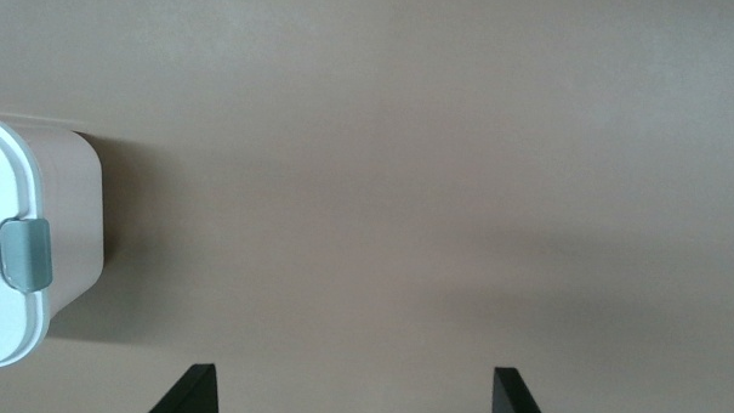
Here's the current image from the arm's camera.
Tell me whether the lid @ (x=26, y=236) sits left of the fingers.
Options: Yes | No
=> Yes
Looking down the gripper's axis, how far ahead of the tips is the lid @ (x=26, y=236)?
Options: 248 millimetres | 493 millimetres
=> 248 millimetres
